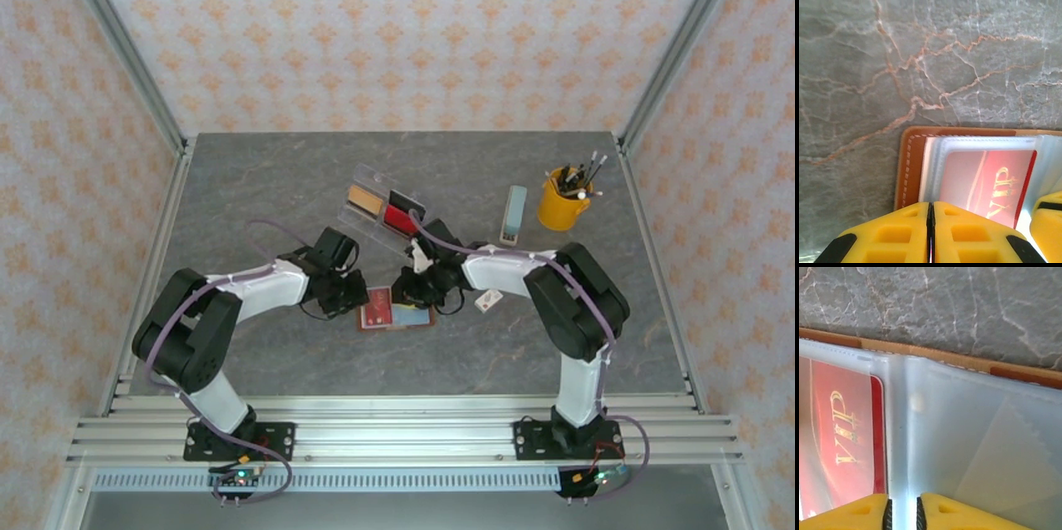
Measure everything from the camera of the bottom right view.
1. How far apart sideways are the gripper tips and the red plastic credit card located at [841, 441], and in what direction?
23 mm left
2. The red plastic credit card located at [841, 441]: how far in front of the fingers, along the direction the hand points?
24 mm
